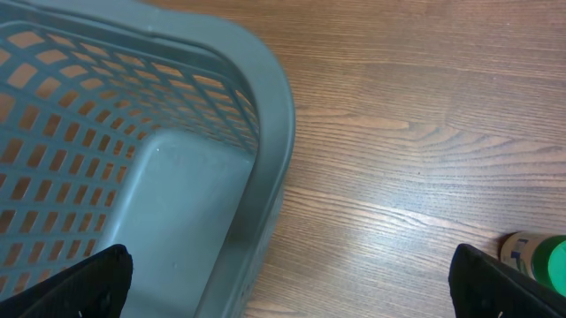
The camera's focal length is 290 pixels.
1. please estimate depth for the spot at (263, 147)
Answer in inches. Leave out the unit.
5.5
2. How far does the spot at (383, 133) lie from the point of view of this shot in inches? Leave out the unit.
16.1
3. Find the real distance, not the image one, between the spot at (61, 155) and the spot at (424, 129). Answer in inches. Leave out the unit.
18.1
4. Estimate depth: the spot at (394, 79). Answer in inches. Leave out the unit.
16.6
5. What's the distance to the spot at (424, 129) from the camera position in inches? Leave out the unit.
15.8
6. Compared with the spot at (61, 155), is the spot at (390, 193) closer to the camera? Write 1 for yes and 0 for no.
0
